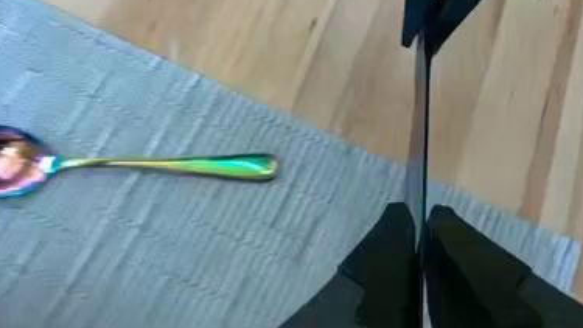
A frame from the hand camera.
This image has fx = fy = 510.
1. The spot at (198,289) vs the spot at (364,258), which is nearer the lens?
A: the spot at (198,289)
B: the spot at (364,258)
B
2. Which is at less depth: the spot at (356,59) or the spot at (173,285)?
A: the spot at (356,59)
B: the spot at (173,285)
B
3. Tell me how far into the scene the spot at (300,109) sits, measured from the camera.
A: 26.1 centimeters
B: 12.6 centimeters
A
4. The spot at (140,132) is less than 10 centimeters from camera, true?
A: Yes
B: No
B
